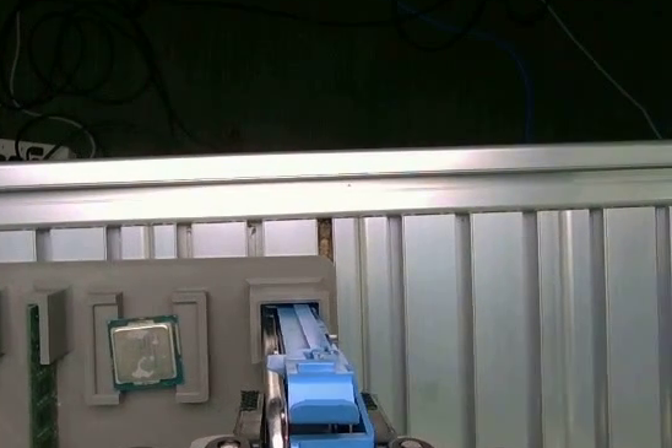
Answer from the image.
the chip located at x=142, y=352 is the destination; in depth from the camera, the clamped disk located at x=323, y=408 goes farther
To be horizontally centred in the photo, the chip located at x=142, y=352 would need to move right.
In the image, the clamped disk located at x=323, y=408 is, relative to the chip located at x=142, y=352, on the right.
